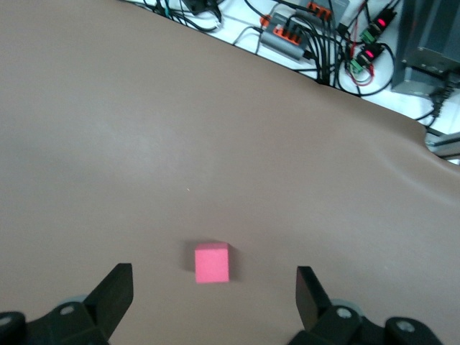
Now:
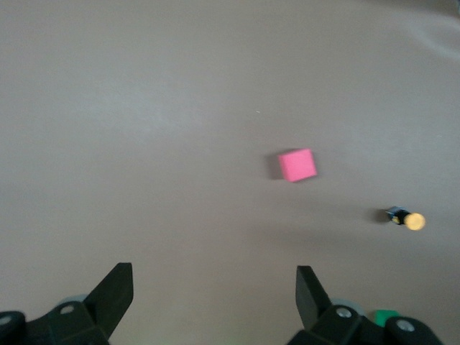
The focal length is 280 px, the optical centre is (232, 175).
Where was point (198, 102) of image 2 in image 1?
[125, 162]
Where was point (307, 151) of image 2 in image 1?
[225, 251]
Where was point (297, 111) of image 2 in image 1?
[232, 200]
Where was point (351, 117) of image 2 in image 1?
[292, 221]
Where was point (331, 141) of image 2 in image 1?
[263, 243]
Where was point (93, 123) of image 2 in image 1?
[5, 156]
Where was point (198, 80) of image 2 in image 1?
[132, 140]
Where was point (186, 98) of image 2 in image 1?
[114, 155]
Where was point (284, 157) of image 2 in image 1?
[196, 251]
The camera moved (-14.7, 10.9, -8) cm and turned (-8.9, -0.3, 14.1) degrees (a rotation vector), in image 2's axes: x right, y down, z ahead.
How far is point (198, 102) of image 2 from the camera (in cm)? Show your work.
In image 1: (125, 162)
Lens distortion: small
With the camera's turn undone = (125, 162) rotated by (8.9, 0.3, -14.1) degrees = (120, 145)
Parallax in x = 120 − 198 = -78 px
Pixels from centre = 120 − 232 = -112 px
Depth = (focal length × move right − pixels from centre × move ahead) ÷ parallax = (280 × (-14.7) − (-112) × (-8)) ÷ (-78) = (-4116 − 896) ÷ (-78) = -5012 ÷ (-78) = 64.3 cm
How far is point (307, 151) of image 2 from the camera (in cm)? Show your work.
In image 1: (225, 251)
Lens distortion: small
With the camera's turn undone = (225, 251) rotated by (8.9, 0.3, -14.1) degrees = (240, 206)
Parallax in x = 240 − 307 = -67 px
Pixels from centre = 240 − 232 = 8 px
Depth = (focal length × move right − pixels from centre × move ahead) ÷ parallax = (280 × (-14.7) − 8 × (-8)) ÷ (-67) = (-4116 − (-64)) ÷ (-67) = -4052 ÷ (-67) = 60.5 cm
